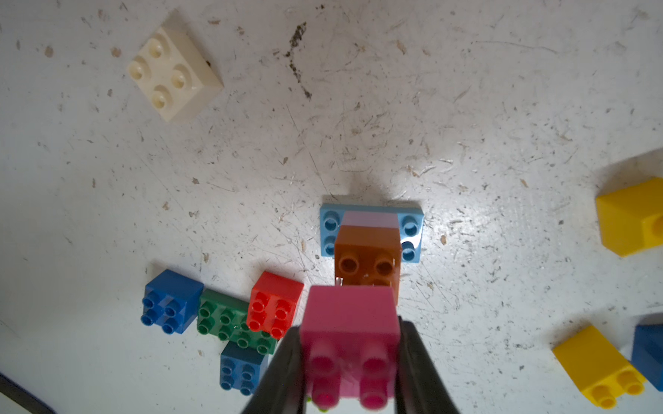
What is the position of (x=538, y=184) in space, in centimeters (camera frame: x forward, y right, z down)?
(14.2, 12.3, -1.2)

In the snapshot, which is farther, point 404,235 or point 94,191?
point 94,191

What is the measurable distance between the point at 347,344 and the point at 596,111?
16.9 centimetres

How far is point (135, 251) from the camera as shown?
0.21 m

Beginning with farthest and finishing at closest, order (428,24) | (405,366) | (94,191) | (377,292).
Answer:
(94,191) > (428,24) > (377,292) > (405,366)

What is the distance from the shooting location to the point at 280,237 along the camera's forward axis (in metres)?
0.18

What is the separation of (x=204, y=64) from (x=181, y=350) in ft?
0.71

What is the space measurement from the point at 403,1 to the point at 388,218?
0.11 m

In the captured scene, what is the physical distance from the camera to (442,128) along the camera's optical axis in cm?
14.2

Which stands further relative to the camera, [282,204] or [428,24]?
[282,204]

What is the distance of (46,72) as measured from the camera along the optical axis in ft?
0.57

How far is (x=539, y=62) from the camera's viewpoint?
4.84 inches

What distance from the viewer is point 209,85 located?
0.468ft

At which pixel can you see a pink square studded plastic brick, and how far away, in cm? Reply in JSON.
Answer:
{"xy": [350, 349], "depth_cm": 7.3}

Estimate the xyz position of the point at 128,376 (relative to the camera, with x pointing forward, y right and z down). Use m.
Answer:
(0.251, -0.189, 0.147)

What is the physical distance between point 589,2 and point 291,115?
0.16 m

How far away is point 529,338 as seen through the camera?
0.576 ft

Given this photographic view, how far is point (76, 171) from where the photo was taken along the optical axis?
0.19 metres
